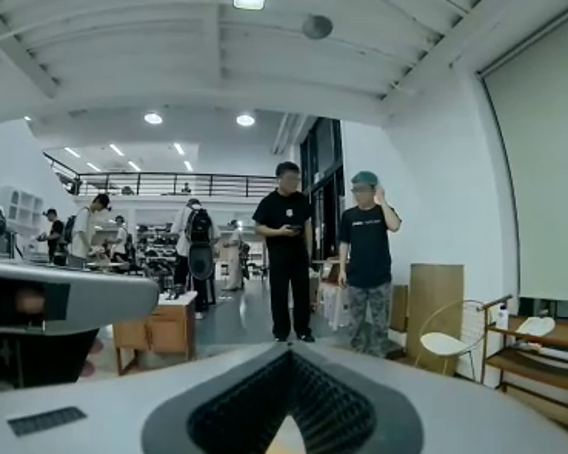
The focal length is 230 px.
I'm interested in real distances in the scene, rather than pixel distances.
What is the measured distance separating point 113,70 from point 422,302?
377.6cm

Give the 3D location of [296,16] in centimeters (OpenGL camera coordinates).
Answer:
(8.9, 163.0, -144.1)

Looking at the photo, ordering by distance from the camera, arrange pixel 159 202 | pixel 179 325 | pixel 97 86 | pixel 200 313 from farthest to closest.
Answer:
pixel 159 202, pixel 200 313, pixel 97 86, pixel 179 325

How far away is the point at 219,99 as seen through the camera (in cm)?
217.5

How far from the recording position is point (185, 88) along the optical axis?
2.006 meters

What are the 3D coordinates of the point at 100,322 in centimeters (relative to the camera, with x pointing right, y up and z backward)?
(-9.0, -4.7, -9.4)

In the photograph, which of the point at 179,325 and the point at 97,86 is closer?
the point at 179,325

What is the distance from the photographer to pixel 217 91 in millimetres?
2073

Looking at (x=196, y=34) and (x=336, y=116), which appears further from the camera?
(x=336, y=116)

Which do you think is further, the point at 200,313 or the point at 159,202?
the point at 159,202

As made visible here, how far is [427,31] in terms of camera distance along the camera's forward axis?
4.715ft

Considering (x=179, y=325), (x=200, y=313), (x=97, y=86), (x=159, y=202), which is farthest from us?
(x=159, y=202)

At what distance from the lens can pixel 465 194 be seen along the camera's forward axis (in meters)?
1.548

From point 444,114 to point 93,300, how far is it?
241.6cm

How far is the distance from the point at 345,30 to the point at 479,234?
1930 mm

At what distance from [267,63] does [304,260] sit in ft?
6.366

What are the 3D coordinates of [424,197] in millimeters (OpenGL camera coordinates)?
(1330, 279, -2012)

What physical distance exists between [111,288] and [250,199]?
4679mm

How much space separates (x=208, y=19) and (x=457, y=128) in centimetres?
207.5

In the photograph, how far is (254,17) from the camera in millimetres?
1452

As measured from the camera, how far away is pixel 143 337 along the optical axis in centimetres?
149.1

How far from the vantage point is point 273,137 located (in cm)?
462.0

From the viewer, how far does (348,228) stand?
1850 mm
